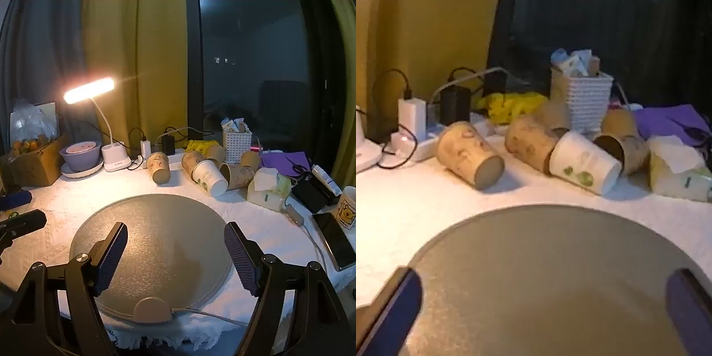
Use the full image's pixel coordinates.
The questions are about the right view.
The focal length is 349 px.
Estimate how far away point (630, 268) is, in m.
0.351
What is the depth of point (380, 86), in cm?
51.2
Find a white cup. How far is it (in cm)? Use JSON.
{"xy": [583, 163], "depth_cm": 46.9}
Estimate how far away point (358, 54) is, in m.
0.448
